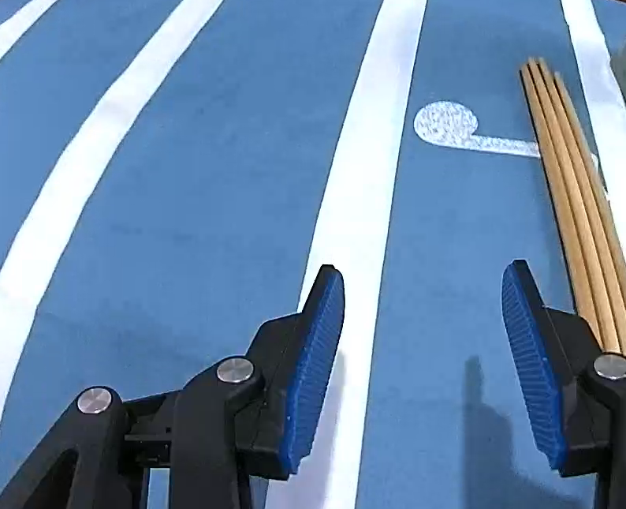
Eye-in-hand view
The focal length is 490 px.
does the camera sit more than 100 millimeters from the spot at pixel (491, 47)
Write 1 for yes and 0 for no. 1
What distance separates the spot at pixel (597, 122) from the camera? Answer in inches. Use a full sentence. From where the picture was taken, the spot at pixel (597, 122) is about 9.1 inches away.
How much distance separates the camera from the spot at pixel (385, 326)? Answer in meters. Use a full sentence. Measured from the camera, the spot at pixel (385, 326) is 0.176 meters away.
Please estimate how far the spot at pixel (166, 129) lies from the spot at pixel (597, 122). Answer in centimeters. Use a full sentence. From the spot at pixel (166, 129) to the spot at pixel (597, 122) it is 23.2 centimeters.
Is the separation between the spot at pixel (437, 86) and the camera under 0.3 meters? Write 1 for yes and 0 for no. 1
